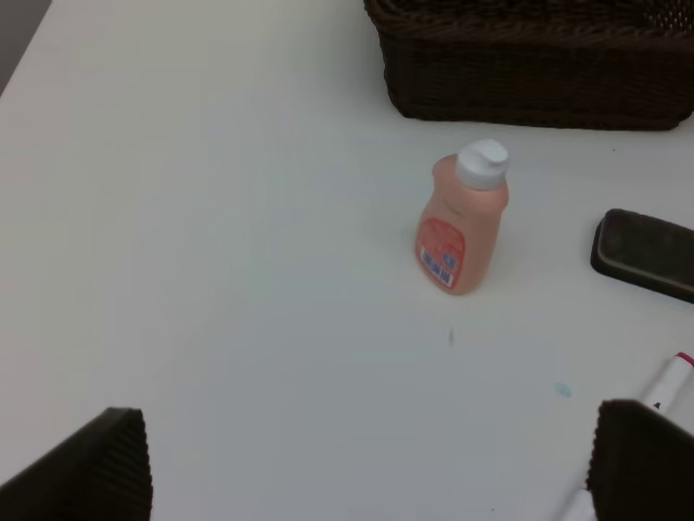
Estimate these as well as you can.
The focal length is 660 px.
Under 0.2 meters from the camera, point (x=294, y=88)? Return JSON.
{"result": false}
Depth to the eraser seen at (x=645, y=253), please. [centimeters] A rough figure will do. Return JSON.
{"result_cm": 44}
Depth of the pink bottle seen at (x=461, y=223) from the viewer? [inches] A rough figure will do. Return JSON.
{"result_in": 14}
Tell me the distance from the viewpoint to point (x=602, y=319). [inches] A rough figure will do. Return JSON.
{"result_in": 17}
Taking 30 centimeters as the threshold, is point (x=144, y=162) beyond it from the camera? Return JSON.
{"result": true}
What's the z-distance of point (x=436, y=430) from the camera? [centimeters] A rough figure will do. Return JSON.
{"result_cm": 37}
